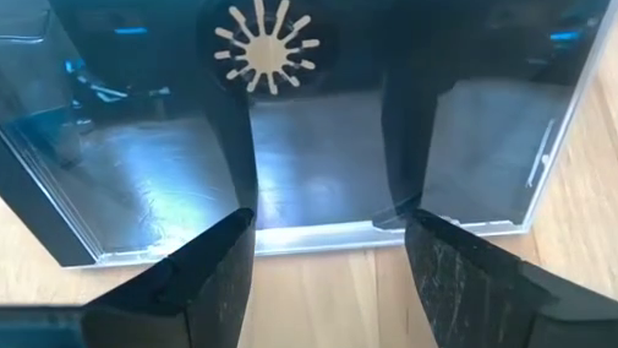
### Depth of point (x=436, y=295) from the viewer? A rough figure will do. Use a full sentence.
Looking through the camera, point (x=436, y=295) is about 9 centimetres away.

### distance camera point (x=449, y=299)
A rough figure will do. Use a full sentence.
Looking through the camera, point (x=449, y=299) is about 8 centimetres away.

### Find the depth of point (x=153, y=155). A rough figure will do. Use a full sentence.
Relative to the camera, point (x=153, y=155) sits at a depth of 10 centimetres.

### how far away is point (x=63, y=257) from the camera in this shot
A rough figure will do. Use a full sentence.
Measured from the camera, point (x=63, y=257) is 12 centimetres away.

